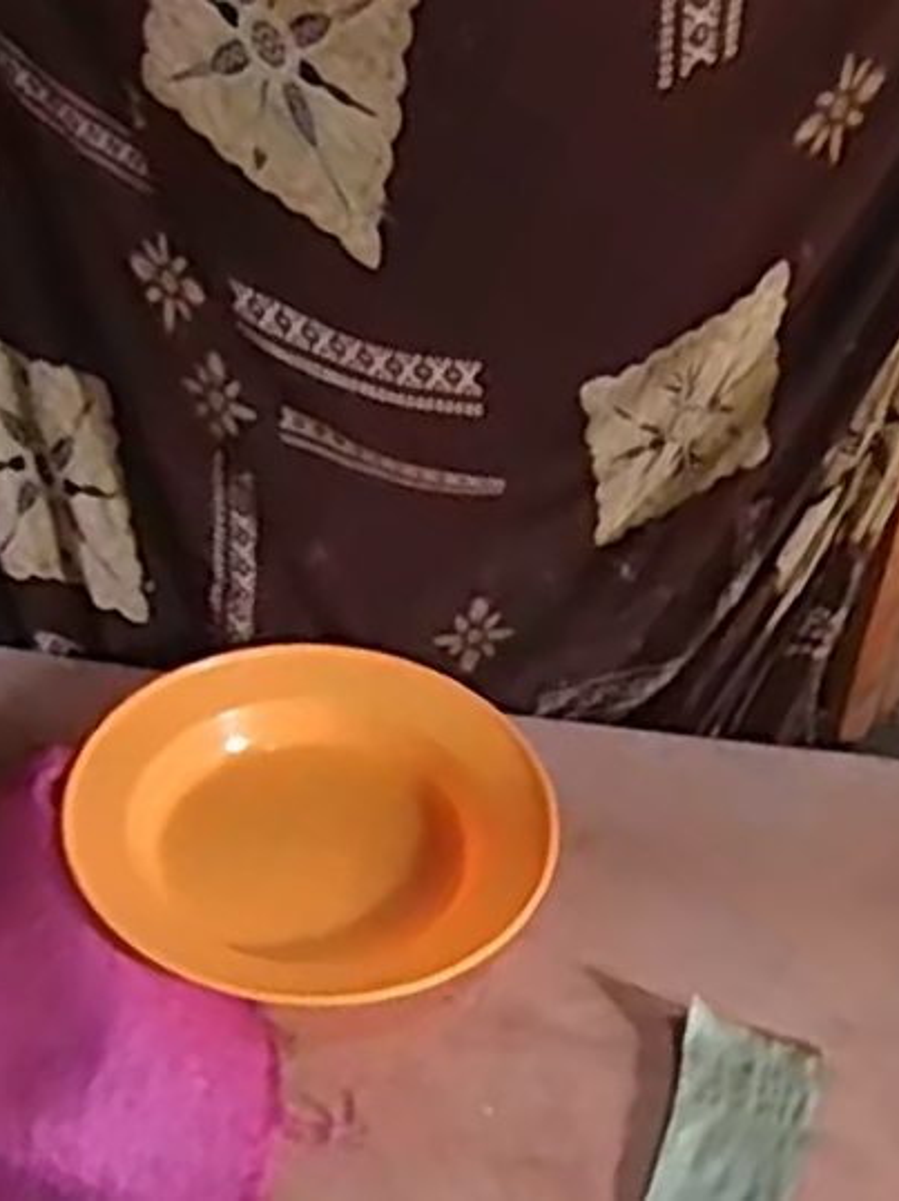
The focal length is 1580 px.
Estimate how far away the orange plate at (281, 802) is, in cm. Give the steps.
Opposite edges: (61, 825), (559, 825)
Physical size: about 23.8 cm
Size in pixels = 559 - 61 = 498 px
Depth = focal length * physical size / size in pixels = 1580 * 23.8 / 498 = 75.5 cm
